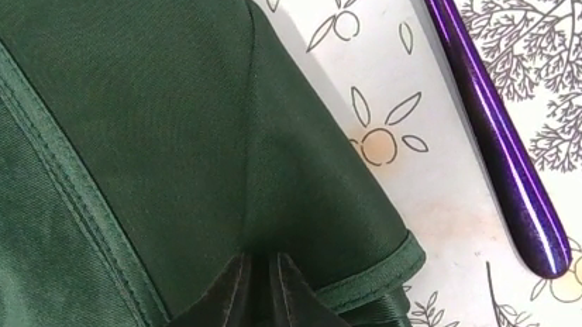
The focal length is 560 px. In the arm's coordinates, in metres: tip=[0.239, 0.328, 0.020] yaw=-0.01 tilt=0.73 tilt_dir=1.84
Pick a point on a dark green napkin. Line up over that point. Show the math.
Dark green napkin: pixel (62, 120)
Going straight down, the gripper lands at: (260, 267)
Gap right in the picture ≈ -0.060 m
Gap up in the picture ≈ 0.038 m
Picture right, in the arm's axes = (cos(yaw), sin(yaw)) = (cos(-0.01), sin(-0.01)) = (1.000, -0.010)
Picture up, in the arm's axes = (-sin(yaw), cos(yaw)) = (0.010, 1.000)
Move = gap right · picture right + gap up · picture up = -0.060 · (1.000, -0.010) + 0.038 · (0.010, 1.000) = (-0.060, 0.039) m
New position = tip + move = (0.239, 0.328) + (-0.060, 0.039) = (0.179, 0.367) m
Distance to move = √((-0.060)² + 0.039²) = 0.072 m
Lined up before moving (within 0.02 m)? 0.072 ≥ 0.02, so no
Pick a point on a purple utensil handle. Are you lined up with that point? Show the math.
Purple utensil handle: pixel (529, 214)
Going straight down, the gripper lands at: (260, 267)
Gap right in the picture ≈ 0.067 m
Gap up in the picture ≈ 0.018 m
Picture right, in the arm's axes = (cos(yaw), sin(yaw)) = (cos(-0.01), sin(-0.01)) = (1.000, -0.010)
Picture up, in the arm's axes = (-sin(yaw), cos(yaw)) = (0.010, 1.000)
Move = gap right · picture right + gap up · picture up = 0.067 · (1.000, -0.010) + 0.018 · (0.010, 1.000) = (0.067, 0.017) m
New position = tip + move = (0.239, 0.328) + (0.067, 0.017) = (0.306, 0.345) m
Distance to move = √(0.067² + 0.017²) = 0.069 m
Lined up (within 0.02 m)? 0.069 ≥ 0.02, so no
